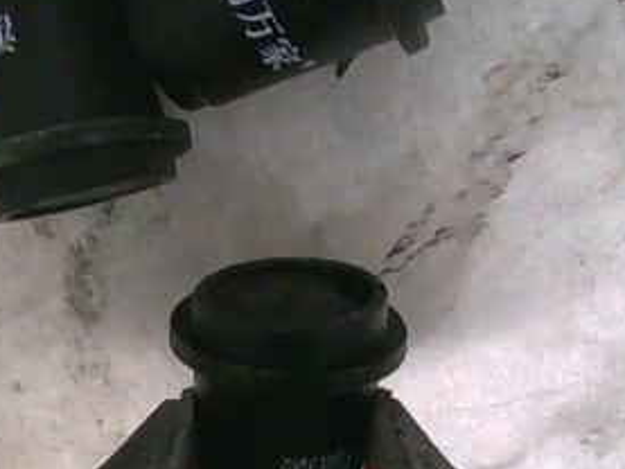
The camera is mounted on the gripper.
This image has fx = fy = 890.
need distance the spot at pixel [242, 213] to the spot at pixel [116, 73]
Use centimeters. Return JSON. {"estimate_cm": 3.9}
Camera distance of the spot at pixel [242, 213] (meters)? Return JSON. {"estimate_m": 0.160}
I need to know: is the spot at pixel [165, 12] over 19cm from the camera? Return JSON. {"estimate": false}
